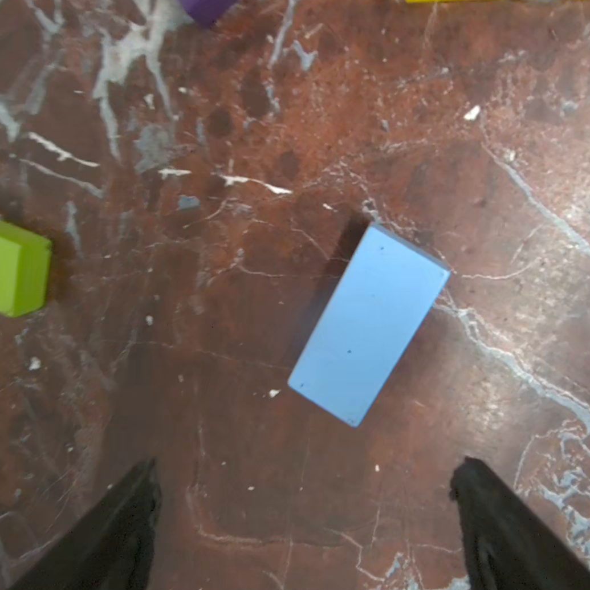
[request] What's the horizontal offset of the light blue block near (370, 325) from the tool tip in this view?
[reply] 21 mm right.
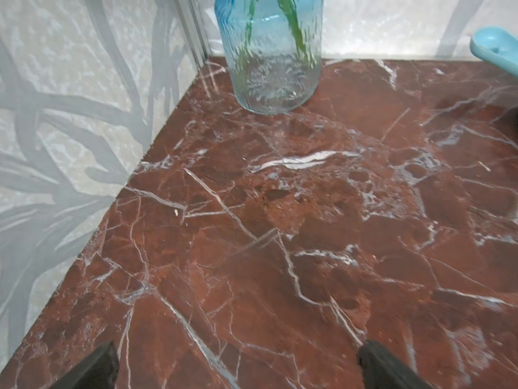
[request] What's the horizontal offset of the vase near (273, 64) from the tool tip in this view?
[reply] 42 mm right.
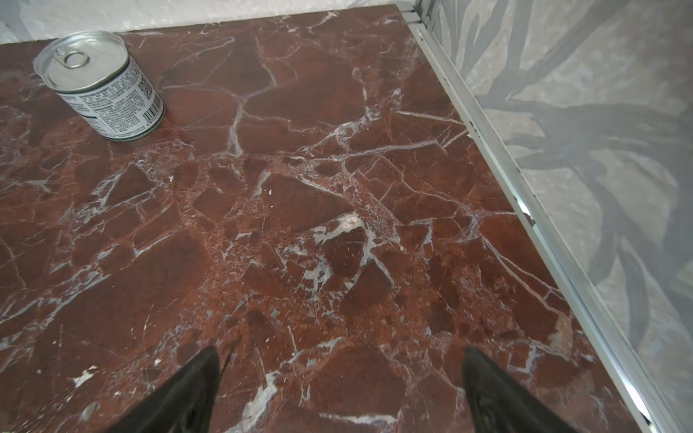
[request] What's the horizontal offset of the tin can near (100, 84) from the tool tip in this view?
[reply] 214 mm left.
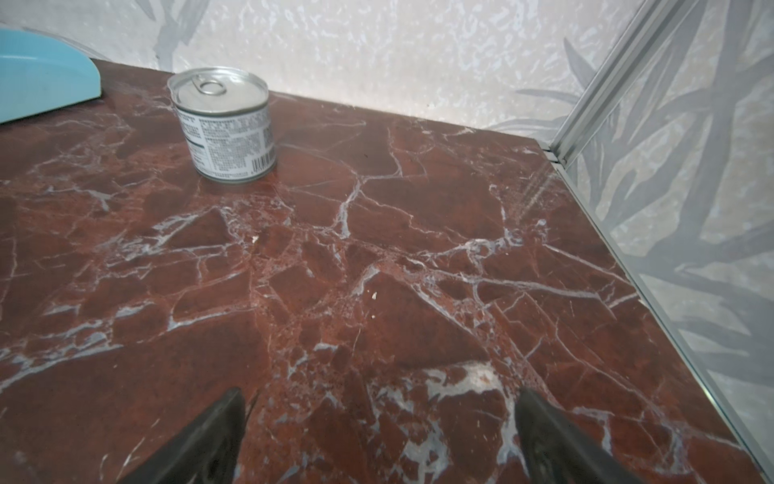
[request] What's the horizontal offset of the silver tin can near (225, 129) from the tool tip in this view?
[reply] 122 mm left.
